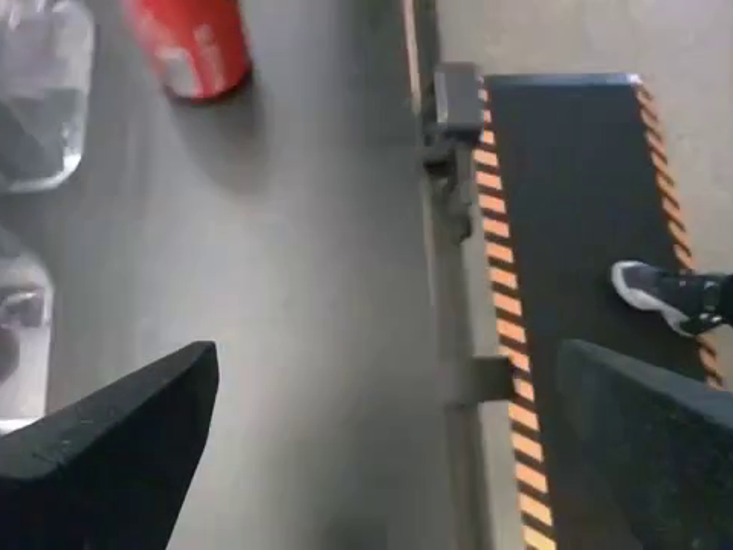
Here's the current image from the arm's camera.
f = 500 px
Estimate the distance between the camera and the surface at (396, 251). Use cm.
30.7
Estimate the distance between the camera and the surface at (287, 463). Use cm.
26.9
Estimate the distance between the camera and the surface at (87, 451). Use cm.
6.2
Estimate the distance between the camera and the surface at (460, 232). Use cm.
30.8
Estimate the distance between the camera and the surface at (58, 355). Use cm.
27.3
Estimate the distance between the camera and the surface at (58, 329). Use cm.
27.7
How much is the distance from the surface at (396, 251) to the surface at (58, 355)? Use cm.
20.6
